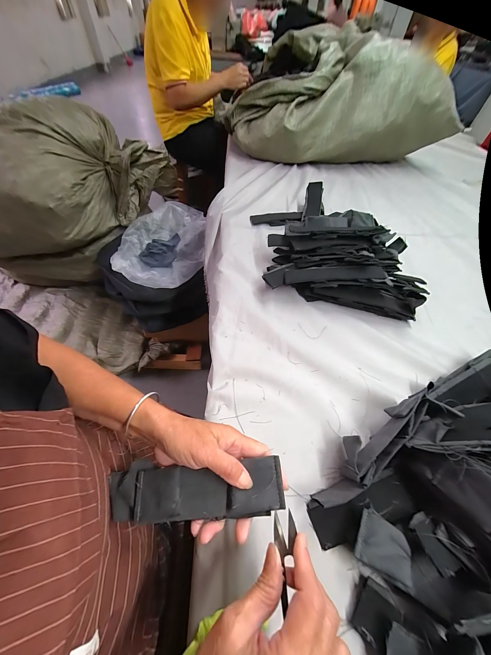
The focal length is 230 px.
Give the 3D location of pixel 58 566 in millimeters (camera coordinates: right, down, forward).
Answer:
(-126, 160, 156)

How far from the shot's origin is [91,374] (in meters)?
0.28

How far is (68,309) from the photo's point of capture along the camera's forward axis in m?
1.21

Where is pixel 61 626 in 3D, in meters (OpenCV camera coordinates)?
(-0.119, 0.193, 0.150)

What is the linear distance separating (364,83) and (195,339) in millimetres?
1078

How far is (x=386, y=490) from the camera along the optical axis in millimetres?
278

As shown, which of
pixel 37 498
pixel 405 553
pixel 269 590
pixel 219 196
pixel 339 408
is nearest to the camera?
pixel 37 498

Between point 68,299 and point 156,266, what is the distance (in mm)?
699

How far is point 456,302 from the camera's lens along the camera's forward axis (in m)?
0.51

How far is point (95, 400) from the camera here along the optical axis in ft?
0.86

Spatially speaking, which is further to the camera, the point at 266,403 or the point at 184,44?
the point at 184,44

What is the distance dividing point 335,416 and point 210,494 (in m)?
0.20

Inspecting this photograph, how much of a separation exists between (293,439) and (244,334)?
0.612 feet

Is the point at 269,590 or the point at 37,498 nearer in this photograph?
the point at 37,498

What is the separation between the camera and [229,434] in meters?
0.25

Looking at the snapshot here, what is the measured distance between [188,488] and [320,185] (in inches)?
29.34

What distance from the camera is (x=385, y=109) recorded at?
729 millimetres

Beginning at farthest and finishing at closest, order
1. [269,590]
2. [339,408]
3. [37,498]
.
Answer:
[339,408] → [269,590] → [37,498]

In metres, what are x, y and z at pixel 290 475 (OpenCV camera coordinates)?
(0.058, 0.190, 0.299)

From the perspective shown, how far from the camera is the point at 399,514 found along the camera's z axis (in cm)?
26.4

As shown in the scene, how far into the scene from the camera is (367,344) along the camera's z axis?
0.42 metres

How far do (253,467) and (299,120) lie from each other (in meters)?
0.99

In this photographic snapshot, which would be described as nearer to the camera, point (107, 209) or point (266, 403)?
point (266, 403)
